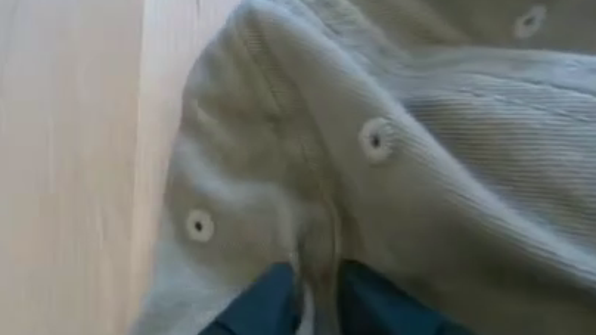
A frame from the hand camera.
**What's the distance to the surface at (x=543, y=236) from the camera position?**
0.090m

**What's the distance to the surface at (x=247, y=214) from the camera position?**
0.102m

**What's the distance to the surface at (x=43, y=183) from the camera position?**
0.110m

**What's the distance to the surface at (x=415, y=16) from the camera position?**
0.119m

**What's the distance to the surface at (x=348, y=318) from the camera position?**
0.091m

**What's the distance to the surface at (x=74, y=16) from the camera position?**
0.128m

